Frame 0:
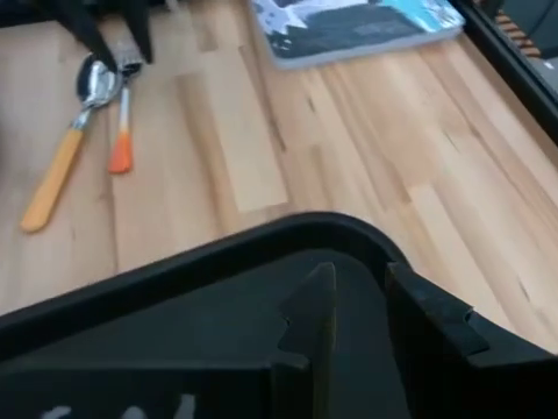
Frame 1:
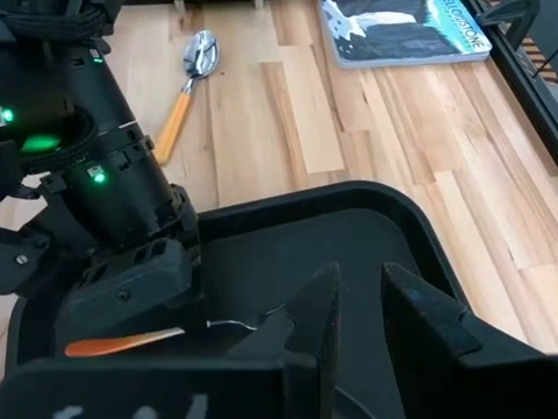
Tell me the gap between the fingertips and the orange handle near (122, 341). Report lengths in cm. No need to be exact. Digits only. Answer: 24
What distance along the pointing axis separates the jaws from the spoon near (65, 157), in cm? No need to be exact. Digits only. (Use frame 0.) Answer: 22
